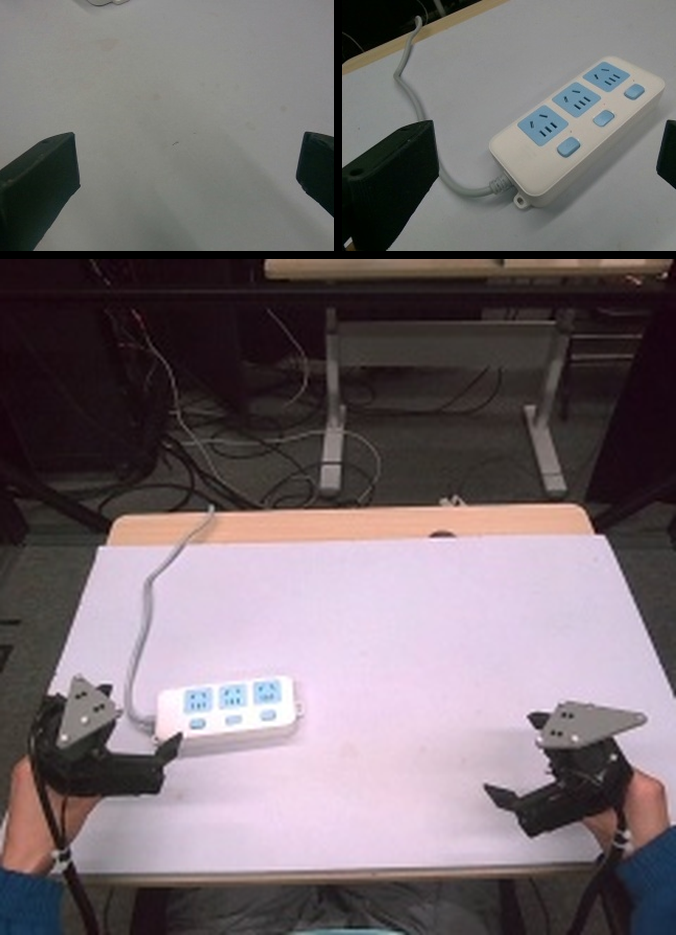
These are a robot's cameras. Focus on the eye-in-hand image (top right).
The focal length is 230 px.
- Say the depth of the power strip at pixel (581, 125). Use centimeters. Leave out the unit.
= 19.4
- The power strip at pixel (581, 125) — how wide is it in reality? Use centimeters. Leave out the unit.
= 7.3
